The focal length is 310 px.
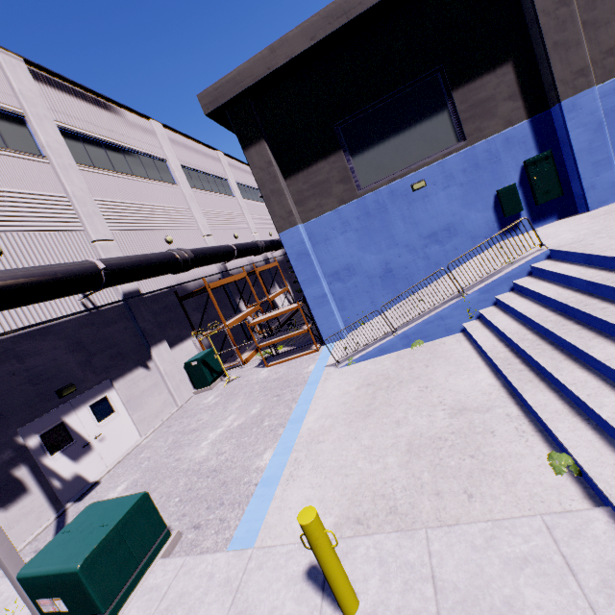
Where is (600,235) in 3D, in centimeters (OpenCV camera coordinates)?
(683, -167, 718)

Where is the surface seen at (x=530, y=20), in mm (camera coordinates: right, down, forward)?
(6794, -8723, 9352)

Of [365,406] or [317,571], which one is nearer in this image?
[317,571]

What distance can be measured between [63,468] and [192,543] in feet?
20.5

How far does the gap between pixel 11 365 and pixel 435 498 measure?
1092 centimetres

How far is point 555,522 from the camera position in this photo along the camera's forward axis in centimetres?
326

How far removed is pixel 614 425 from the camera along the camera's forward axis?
362 centimetres

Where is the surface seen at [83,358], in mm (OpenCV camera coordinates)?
(-7565, 1733, 10367)

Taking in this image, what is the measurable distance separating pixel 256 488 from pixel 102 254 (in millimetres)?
11051

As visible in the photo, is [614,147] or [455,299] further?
[614,147]

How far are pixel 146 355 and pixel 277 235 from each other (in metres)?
23.2

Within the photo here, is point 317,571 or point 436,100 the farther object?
point 436,100

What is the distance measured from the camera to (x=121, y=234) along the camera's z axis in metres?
13.7

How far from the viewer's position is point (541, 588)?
280cm

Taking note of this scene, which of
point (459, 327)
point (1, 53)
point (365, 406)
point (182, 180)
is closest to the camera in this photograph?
point (365, 406)

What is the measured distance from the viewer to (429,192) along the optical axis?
11320 mm

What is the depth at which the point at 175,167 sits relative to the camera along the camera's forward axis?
1919cm

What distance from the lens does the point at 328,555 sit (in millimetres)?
3104

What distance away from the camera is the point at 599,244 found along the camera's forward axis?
21.8 feet

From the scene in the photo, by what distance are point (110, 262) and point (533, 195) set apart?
48.7ft

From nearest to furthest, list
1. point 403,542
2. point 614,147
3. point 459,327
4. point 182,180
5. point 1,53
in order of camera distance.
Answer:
1. point 403,542
2. point 459,327
3. point 614,147
4. point 1,53
5. point 182,180

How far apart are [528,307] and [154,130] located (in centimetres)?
2142

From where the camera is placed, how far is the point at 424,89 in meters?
10.7
